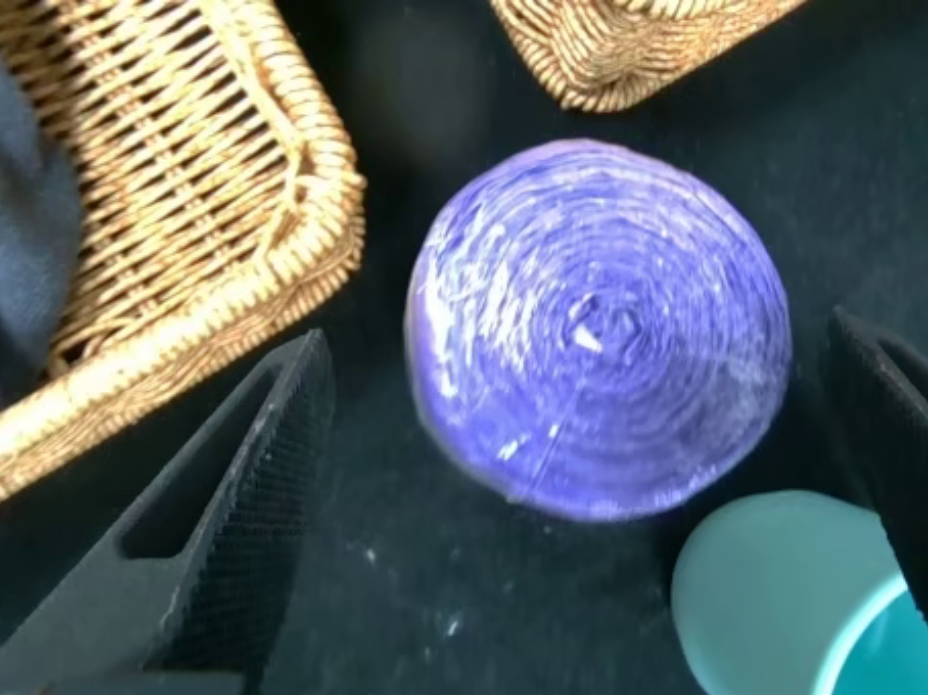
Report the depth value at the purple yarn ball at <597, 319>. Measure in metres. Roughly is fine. 0.10 metres
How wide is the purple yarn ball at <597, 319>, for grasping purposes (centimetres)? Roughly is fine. 6 centimetres
